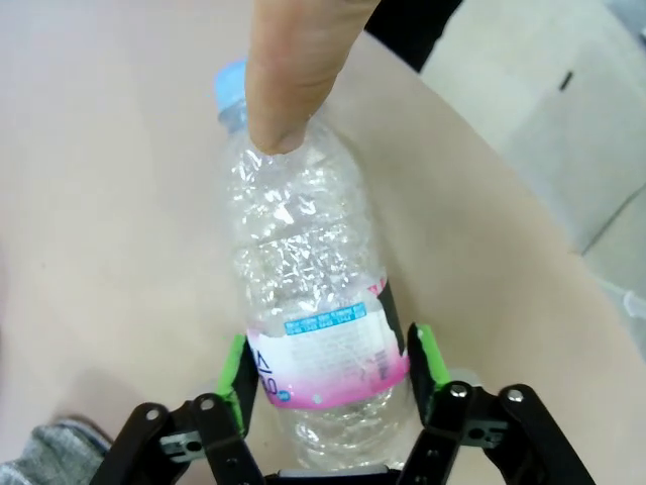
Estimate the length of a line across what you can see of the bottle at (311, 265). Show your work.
Physical size ~ 4.8 cm
Edges: (240, 284), (377, 249)
Apparent size = sqrt((377 - 240)**2 + (284 - 249)**2) = 141 px
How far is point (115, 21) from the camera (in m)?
0.149
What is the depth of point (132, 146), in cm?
15.7
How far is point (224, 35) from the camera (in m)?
0.145
